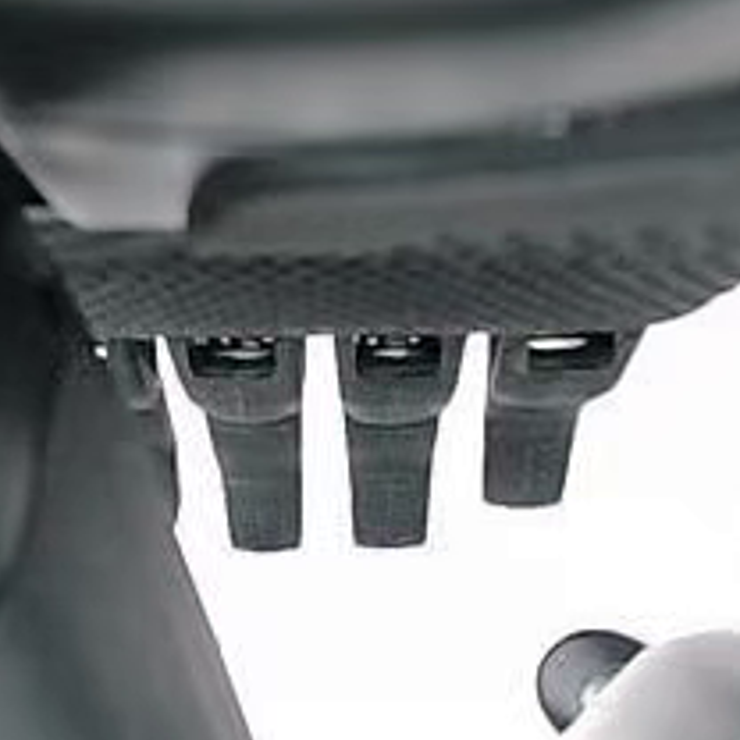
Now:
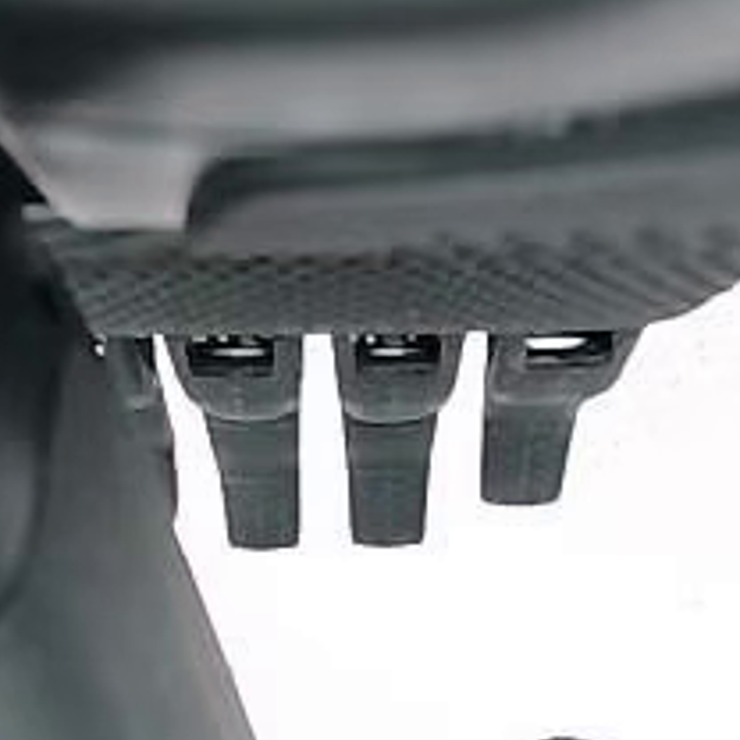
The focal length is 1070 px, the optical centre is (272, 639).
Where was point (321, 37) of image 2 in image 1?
on the gripper
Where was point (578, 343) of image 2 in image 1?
on the gripper
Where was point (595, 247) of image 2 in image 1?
on the gripper
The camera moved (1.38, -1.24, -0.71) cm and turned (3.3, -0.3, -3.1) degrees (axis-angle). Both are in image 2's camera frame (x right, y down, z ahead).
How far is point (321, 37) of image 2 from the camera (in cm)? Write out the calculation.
Same point in image 1: it moves with the camera, so can't triangulate
Estimated depth ~ 5.2 cm
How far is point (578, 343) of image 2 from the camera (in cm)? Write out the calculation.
Same point in image 1: it moves with the camera, so can't triangulate
Estimated depth ~ 11.8 cm
